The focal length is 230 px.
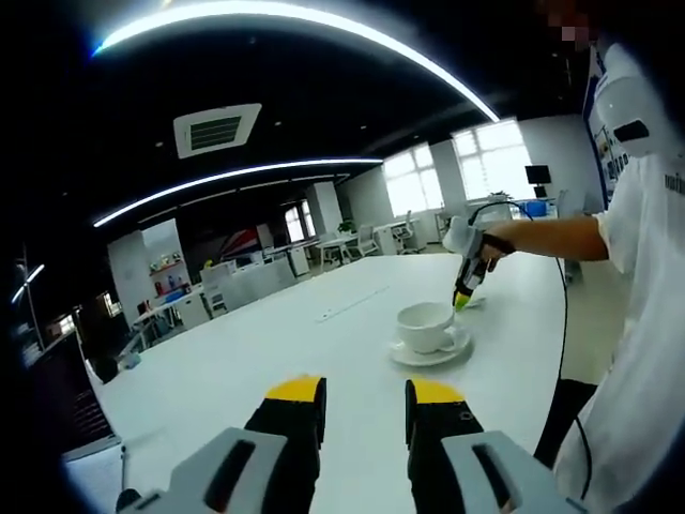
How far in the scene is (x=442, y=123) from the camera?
136.05 inches

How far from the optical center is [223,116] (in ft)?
4.830

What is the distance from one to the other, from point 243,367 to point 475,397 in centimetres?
47.4

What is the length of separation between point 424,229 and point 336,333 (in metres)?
4.969

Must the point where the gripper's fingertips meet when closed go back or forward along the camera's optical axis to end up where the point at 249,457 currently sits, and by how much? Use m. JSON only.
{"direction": "back", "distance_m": 0.080}

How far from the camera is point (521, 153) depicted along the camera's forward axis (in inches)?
114.48

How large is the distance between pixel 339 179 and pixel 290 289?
558.5 centimetres

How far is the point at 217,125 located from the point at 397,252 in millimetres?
3934

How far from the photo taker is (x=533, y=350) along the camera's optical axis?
0.269m

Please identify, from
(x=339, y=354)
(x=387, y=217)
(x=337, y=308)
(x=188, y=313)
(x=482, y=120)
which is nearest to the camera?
(x=339, y=354)

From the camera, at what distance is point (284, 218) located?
17.710 ft

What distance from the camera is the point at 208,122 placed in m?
1.442

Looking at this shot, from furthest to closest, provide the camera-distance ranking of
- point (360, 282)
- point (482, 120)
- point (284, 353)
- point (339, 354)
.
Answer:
point (482, 120) → point (360, 282) → point (284, 353) → point (339, 354)

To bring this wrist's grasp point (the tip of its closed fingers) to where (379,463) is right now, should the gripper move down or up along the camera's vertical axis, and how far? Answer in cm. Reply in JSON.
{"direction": "down", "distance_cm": 15.2}

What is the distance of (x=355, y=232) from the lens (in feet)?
14.972

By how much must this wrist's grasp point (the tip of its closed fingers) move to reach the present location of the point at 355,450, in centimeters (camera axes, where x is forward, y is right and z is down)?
(8.5, -0.3, 15.2)

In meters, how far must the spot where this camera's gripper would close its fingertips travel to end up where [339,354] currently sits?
0.330

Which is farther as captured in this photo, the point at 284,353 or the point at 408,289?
the point at 408,289

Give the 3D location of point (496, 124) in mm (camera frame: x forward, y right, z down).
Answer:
(3003, 2599, -2925)

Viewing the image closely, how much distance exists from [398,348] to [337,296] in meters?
0.449

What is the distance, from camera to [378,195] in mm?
5677

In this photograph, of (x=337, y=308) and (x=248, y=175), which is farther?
(x=248, y=175)

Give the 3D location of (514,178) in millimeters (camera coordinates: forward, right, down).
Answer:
(3215, 2883, -1858)

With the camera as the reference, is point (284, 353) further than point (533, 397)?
Yes

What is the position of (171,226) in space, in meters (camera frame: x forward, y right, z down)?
(2.804, -3.241, -0.878)

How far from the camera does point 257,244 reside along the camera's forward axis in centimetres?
501.9

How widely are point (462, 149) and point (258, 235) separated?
16.358ft
